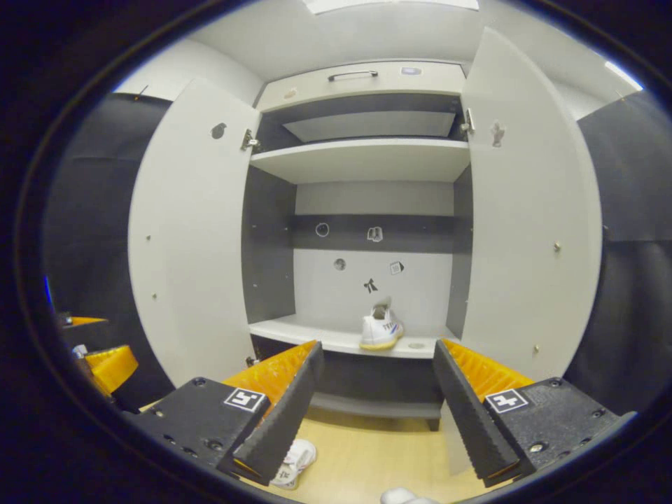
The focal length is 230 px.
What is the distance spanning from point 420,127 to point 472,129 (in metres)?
0.290

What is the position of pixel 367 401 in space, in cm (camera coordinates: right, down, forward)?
(5.8, 41.6, 43.4)

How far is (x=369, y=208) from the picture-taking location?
64.8 centimetres

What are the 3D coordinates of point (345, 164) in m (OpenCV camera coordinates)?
(0.015, -0.238, 0.501)

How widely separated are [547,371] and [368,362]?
24.56 inches

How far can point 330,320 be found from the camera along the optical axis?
671 millimetres

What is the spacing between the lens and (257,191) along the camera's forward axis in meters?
0.520

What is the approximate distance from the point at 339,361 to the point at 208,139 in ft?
2.483

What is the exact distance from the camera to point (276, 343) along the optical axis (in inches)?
22.91

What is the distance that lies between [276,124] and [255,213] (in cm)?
29.5

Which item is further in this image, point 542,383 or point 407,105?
point 407,105

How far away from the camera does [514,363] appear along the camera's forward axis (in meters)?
0.144

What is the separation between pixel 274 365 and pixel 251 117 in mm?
557

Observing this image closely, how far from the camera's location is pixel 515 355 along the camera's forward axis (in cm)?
14.8

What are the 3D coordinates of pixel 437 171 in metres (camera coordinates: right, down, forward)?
(0.244, -0.233, 0.488)

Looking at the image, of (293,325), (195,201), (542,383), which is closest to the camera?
(542,383)

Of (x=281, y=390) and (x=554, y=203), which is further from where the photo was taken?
(x=554, y=203)

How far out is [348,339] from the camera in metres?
0.459

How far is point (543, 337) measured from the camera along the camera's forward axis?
0.362ft

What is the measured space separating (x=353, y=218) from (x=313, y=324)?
365mm

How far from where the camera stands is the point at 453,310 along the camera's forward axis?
20.31 inches

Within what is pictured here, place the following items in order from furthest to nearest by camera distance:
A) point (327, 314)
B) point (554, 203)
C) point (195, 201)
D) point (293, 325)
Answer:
point (327, 314) > point (293, 325) > point (195, 201) > point (554, 203)

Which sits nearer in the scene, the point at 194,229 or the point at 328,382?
the point at 194,229
